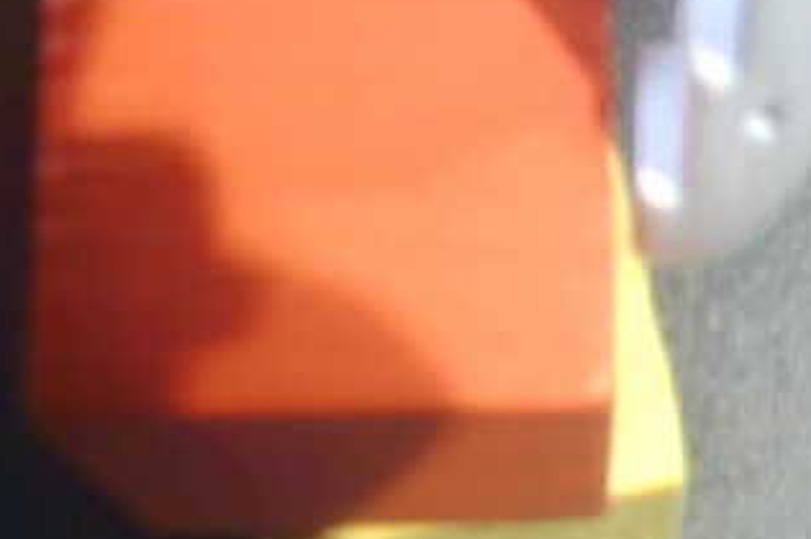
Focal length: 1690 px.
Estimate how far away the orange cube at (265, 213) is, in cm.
9.5
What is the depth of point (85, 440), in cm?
9.4
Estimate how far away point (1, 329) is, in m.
0.149
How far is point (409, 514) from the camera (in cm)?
11.4
